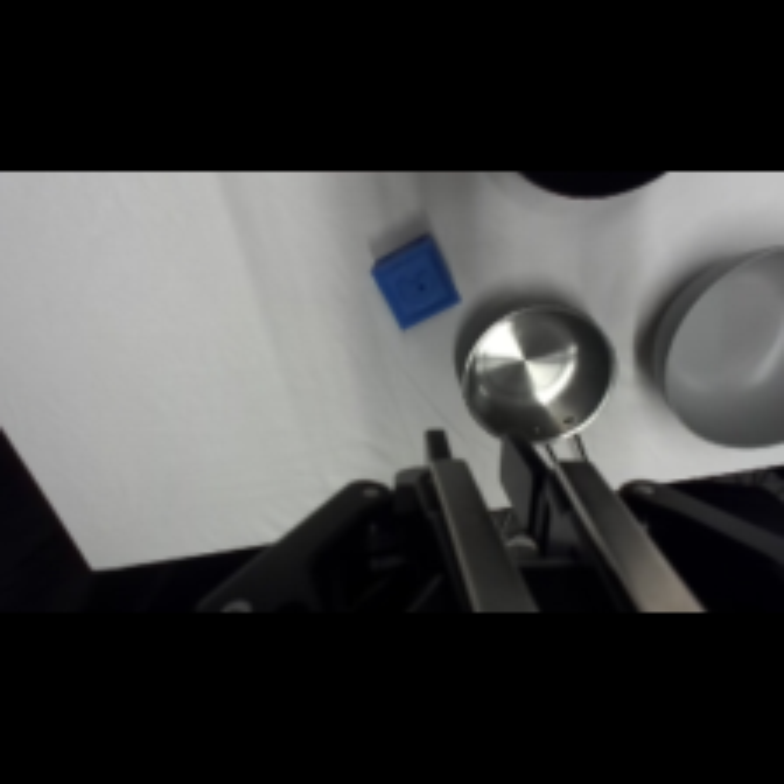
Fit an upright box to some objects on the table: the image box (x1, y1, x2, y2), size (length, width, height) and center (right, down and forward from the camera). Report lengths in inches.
gray bowl: [462, 304, 616, 444]; [5.3, 4.9, 1.4]; [5.4, -0.5, 16.1] in

